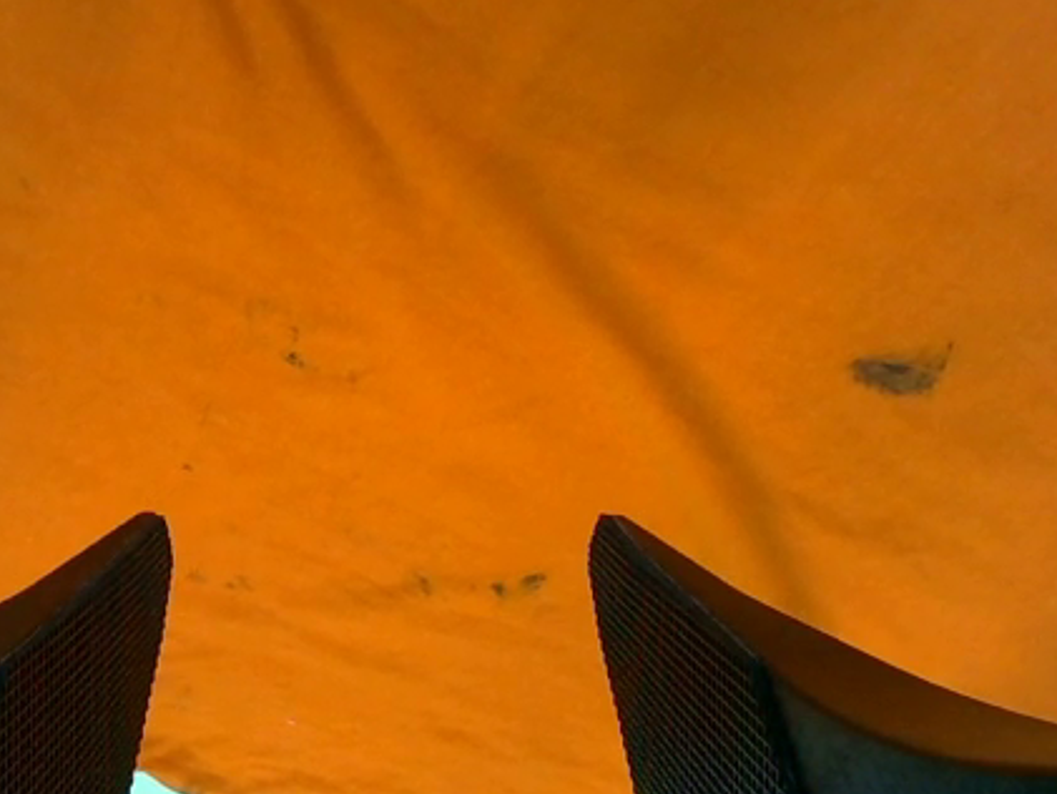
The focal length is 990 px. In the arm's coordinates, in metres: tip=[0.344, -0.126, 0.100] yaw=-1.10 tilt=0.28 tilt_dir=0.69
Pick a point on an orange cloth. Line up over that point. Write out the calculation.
Orange cloth: at (377, 194)
Where the gripper would land: (404, 279)
Offset right in the picture ≈ -0.006 m
Offset up in the picture ≈ 0.020 m
Picture right, in the arm's axes = (cos(yaw), sin(yaw)) = (cos(-1.10), sin(-1.10)) = (0.454, -0.891)
Picture up, in the arm's axes = (-sin(yaw), cos(yaw)) = (0.891, 0.454)
Move = offset right · picture right + offset up · picture up = -0.006 · (0.454, -0.891) + 0.020 · (0.891, 0.454) = (0.015, 0.014) m
New position = tip + move = (0.344, -0.126) + (0.015, 0.014) = (0.359, -0.112) m
Distance to move = √(0.015² + 0.014²) = 0.021 m
Lined up before moving (within 0.02 m)? 0.021 ≥ 0.02, so no
